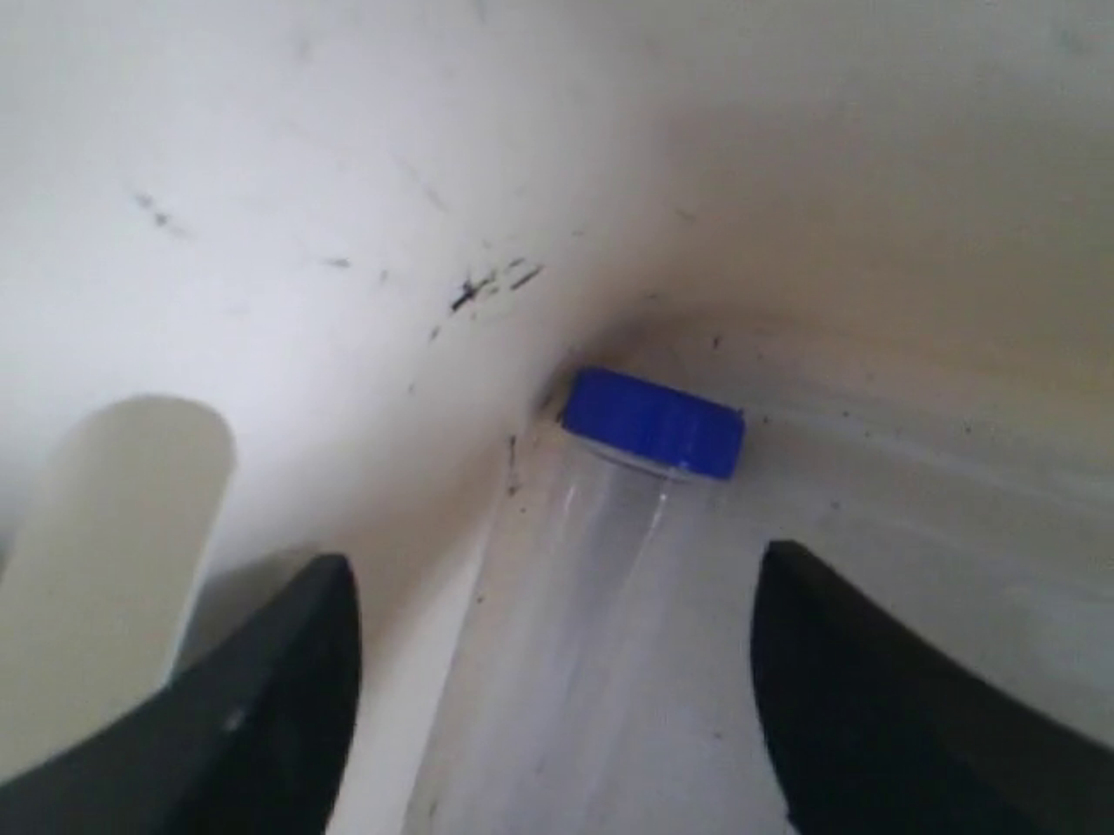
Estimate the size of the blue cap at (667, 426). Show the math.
Actual span ≈ 3.2 cm
Edges: (571, 396), (740, 450)
Apparent span = √((740 − 571)² + (450 − 396)²) = 177 px
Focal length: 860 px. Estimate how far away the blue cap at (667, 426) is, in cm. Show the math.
Depth = focal length × actual span / apparent span = 860 × 3.2 / 177 = 15.5 cm
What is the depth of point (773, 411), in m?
0.164
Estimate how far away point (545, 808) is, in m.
0.169
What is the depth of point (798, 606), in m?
0.102
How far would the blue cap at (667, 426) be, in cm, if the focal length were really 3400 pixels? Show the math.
Depth = focal length × actual span / apparent span = 3400 × 3.2 / 177 = 61.5 cm
